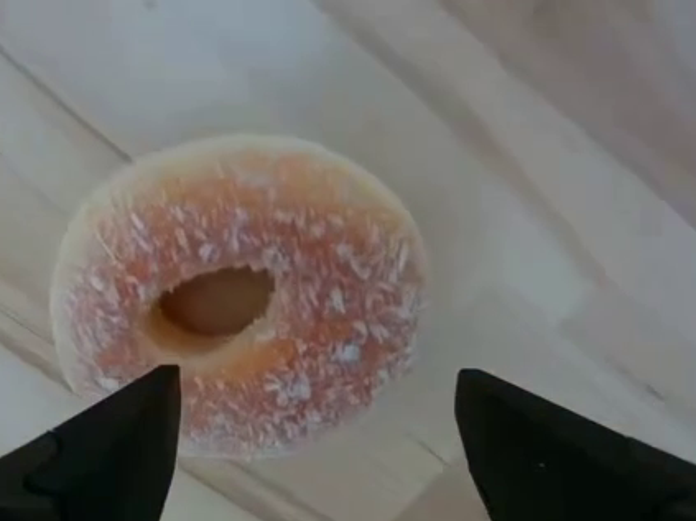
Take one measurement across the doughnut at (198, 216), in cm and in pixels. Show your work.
Actual size: about 8.8 cm
Edge pixels: (53, 286), (421, 306)
Apparent size = sqrt((421 - 53)^2 + (306 - 286)^2) = 369 px
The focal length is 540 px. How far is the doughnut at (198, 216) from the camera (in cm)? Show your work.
Distance = focal length * actual size / apparent size = 540 * 8.8 / 369 = 12.9 cm
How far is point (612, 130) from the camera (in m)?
0.136
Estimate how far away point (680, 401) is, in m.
0.155
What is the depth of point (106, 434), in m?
0.074
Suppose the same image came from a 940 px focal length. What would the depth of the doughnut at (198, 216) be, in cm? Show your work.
Distance = focal length * actual size / apparent size = 940 * 8.8 / 369 = 22.4 cm
